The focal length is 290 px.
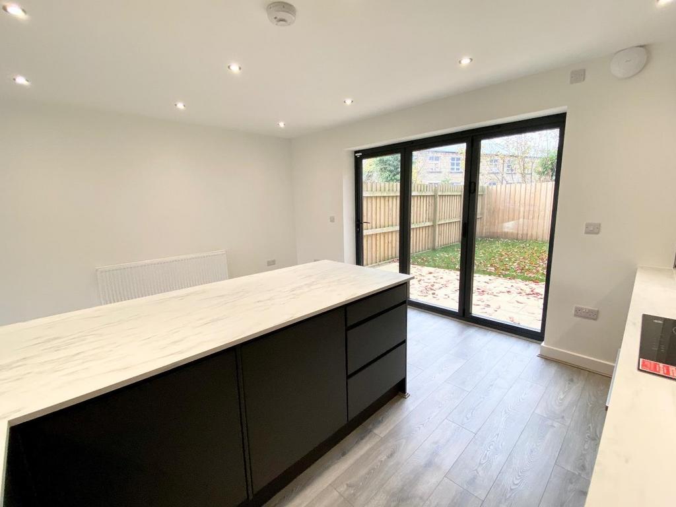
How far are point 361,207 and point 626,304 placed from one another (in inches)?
122

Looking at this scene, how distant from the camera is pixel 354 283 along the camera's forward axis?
1.93 meters

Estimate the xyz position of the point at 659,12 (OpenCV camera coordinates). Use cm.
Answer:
(190, -143, 170)

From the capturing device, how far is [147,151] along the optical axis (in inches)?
138

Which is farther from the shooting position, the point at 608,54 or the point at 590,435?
the point at 608,54

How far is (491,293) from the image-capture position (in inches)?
133

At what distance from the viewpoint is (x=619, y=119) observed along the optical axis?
2.19m

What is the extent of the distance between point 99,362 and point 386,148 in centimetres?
376

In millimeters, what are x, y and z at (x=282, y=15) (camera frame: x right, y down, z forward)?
(-315, -1360, 1645)

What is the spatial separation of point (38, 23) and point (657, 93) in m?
4.06

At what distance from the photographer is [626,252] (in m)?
2.27

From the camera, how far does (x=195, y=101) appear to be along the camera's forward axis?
3.03 metres

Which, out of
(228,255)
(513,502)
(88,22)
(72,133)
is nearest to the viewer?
(513,502)

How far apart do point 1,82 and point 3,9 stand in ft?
4.33

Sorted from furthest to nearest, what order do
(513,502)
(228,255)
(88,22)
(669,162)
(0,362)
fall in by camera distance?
(228,255), (669,162), (88,22), (513,502), (0,362)

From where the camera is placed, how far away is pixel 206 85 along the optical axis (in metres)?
2.62

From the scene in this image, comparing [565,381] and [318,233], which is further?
[318,233]

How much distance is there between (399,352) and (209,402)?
1362mm

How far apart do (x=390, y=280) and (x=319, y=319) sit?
684 millimetres

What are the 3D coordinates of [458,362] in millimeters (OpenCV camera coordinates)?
(1110, 1006, 2650)

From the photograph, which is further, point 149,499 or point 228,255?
point 228,255

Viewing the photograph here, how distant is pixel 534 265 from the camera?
9.83ft

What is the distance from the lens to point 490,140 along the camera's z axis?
10.00 feet
